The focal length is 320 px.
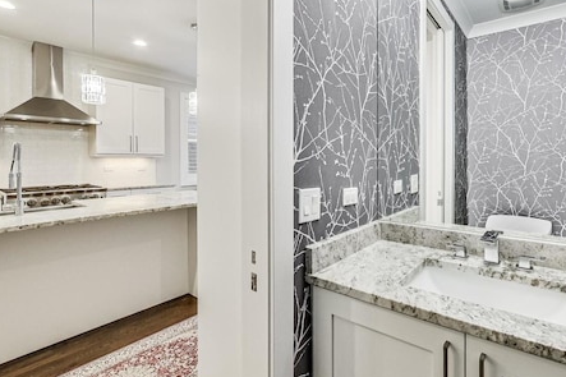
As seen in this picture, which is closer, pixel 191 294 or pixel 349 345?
pixel 349 345

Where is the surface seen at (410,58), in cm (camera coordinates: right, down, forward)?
(68, -69, 163)

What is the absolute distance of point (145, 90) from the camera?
5055 mm

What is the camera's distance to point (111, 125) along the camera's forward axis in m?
4.73

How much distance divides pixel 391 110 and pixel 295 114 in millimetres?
737

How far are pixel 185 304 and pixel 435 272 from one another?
2317mm

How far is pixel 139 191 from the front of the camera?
5237 millimetres

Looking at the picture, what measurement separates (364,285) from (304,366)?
0.38 metres

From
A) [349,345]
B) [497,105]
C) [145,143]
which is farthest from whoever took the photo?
[145,143]

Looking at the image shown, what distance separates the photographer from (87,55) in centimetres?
467

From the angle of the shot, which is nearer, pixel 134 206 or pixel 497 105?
pixel 497 105

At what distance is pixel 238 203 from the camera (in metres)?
1.16

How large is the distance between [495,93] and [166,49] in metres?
4.18

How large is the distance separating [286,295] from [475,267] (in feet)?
2.30

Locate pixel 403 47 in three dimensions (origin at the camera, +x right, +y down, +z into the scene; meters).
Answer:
(0.63, -0.73, 1.60)

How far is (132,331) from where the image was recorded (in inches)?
99.3

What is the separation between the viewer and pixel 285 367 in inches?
41.4

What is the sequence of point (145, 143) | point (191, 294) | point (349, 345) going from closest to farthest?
point (349, 345) → point (191, 294) → point (145, 143)

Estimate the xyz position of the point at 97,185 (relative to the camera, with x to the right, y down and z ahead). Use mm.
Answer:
(-2599, -47, 4914)

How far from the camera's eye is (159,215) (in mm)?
2866

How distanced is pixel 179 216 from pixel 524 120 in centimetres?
263

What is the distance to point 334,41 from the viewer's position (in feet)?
3.95

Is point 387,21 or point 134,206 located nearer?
point 387,21
